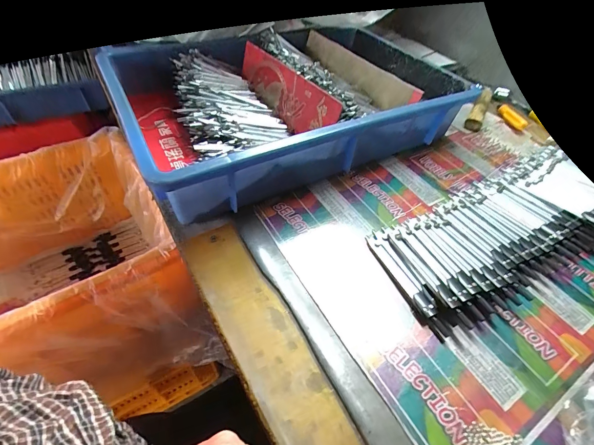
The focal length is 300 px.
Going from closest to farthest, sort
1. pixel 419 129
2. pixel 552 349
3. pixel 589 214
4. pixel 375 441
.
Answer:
pixel 375 441 < pixel 552 349 < pixel 589 214 < pixel 419 129

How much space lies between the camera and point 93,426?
0.602 ft

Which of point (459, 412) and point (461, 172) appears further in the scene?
point (461, 172)

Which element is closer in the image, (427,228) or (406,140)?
(427,228)

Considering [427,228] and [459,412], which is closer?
[459,412]

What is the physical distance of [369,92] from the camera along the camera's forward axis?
435 millimetres

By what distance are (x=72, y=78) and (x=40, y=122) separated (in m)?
0.134

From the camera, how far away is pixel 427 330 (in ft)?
0.853

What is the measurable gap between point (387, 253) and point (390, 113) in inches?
6.25

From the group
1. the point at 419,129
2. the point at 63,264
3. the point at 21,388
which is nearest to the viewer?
the point at 21,388

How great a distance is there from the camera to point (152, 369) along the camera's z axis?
1.855 ft

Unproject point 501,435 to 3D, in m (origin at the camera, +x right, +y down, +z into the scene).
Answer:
(0.142, 0.148, 0.211)

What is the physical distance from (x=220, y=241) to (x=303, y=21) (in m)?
0.419

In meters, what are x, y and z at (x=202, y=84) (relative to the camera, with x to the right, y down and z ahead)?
(-0.127, -0.186, 0.410)

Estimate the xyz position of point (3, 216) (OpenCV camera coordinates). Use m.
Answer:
(-0.547, -0.010, 0.568)

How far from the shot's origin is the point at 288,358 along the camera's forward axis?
9.32 inches

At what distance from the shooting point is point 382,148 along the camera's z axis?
395 millimetres

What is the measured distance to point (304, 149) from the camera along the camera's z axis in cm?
30.7

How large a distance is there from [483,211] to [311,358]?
255 mm

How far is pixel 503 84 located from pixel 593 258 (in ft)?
1.189

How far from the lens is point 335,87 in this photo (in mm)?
378

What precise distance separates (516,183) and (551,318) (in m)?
0.176

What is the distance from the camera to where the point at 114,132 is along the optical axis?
0.588 m
